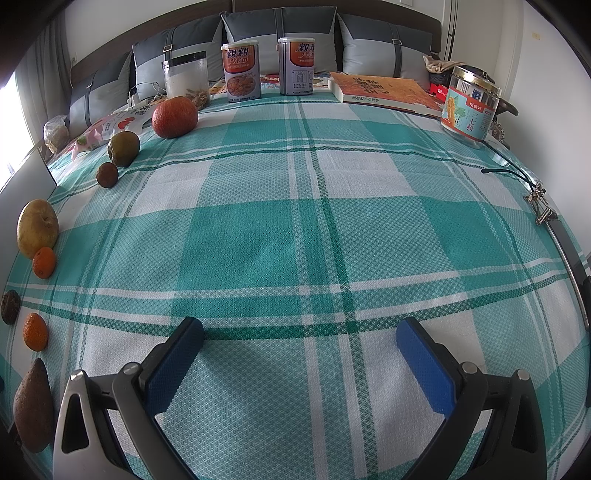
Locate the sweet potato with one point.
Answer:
[32,406]

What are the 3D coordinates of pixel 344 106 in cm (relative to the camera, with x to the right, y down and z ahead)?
(7.4, -24.0, 30.8)

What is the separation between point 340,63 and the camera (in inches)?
34.70

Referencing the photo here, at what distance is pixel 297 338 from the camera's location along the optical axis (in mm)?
107

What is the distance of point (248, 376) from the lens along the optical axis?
3.75 inches

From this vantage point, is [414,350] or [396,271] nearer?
[414,350]

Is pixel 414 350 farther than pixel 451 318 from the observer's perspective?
No

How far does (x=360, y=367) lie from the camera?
0.10 meters

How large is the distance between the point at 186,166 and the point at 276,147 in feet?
0.31

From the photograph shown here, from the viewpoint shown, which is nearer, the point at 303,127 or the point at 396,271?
the point at 396,271

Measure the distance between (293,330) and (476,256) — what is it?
5.66 inches

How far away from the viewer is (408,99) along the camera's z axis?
1.028 feet

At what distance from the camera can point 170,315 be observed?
112mm

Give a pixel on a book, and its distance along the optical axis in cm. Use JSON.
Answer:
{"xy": [384, 91], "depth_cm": 32.4}

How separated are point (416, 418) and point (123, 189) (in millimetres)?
309

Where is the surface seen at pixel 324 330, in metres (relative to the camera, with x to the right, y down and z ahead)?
(0.013, 0.038, 0.109)

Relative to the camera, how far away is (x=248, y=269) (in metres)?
0.13

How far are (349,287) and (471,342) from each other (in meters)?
0.09

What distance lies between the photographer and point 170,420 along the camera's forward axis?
0.08m

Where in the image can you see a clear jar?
[187, 81]

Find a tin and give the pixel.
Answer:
[470,107]

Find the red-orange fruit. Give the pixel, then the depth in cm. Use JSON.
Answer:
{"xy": [174, 116], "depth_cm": 22.7}
